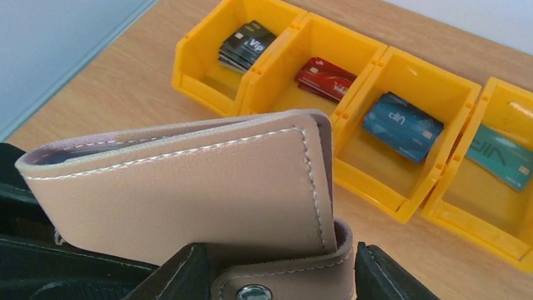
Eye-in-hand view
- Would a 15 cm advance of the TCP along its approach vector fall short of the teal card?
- Yep.
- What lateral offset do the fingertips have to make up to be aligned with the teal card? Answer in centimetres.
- 28.8 cm to the right.
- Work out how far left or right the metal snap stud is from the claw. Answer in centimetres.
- 0.7 cm to the left.
